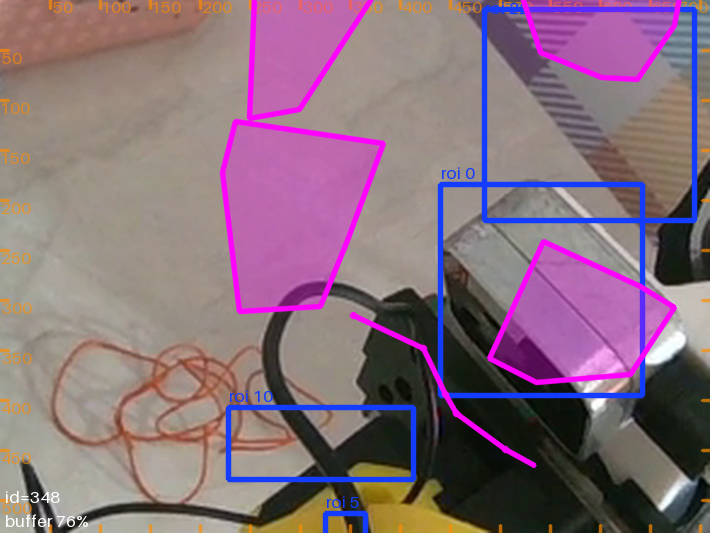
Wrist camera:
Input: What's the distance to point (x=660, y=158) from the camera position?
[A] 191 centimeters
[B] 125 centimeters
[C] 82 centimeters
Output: C
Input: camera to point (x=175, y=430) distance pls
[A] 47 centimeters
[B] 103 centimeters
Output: A
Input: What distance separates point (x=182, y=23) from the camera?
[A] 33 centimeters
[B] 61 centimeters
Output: B
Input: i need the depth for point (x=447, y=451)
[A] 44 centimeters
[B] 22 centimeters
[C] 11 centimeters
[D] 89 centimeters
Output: B
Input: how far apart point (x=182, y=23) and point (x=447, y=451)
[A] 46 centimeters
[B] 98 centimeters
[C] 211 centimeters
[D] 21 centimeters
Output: A
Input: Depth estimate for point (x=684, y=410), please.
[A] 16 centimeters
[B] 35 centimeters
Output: A
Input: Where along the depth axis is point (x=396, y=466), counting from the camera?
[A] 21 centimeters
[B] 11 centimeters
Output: A
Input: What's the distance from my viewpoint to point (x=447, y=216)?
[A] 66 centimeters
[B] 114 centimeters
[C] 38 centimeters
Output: A
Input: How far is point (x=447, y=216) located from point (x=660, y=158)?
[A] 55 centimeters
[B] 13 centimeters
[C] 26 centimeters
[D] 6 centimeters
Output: C
